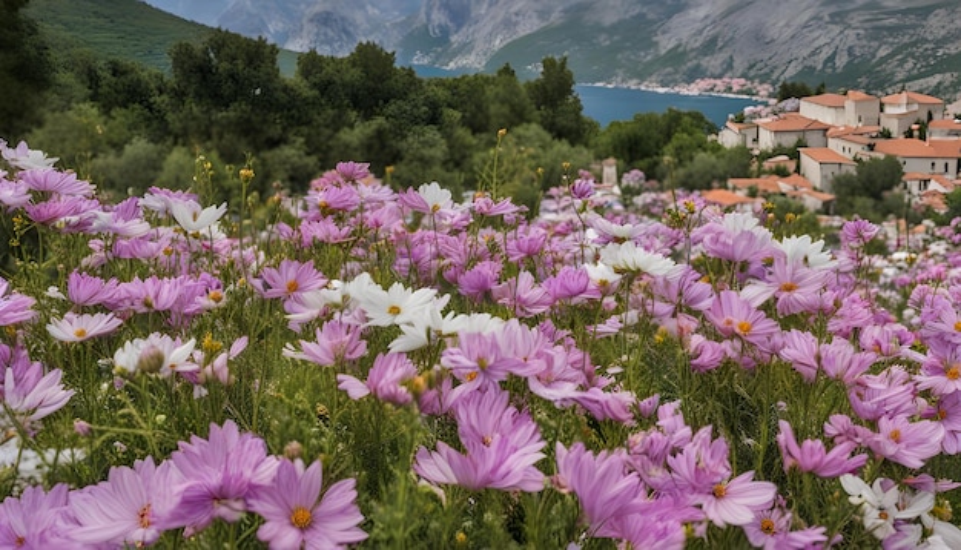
narrower than 20 cm, the cosmos flower located at x=220, y=475?
Options: Yes | No
=> Yes
Determine whether the wildflower located at x=487, y=447 is narrower than 10 cm.
Options: No | Yes
=> Yes
How far is the wildflower located at x=487, y=447 from me, looking through this camera?
Options: 125.1 cm | 63.9 cm
=> 63.9 cm
